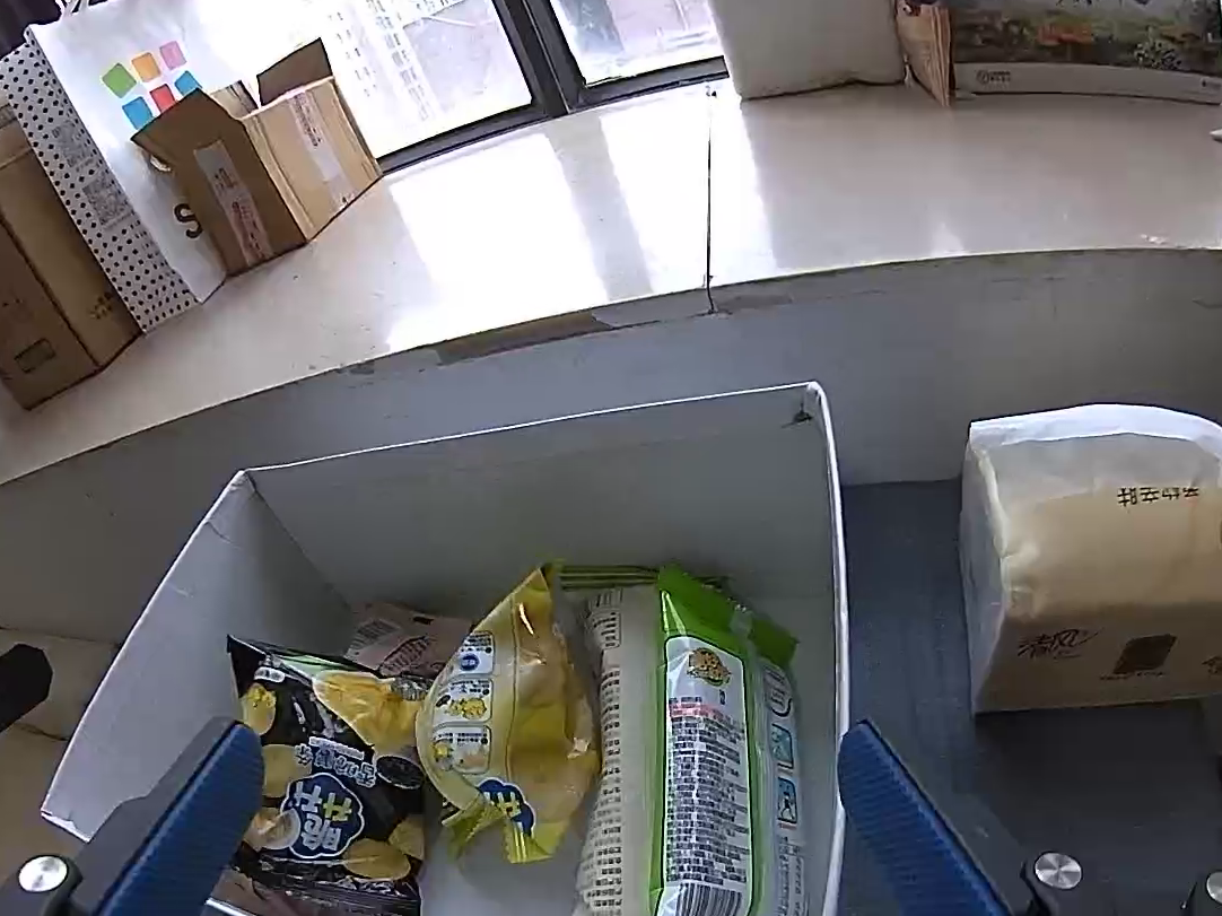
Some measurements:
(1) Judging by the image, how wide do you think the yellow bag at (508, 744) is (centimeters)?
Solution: 6.7 centimeters
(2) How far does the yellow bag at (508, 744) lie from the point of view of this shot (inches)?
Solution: 9.3 inches
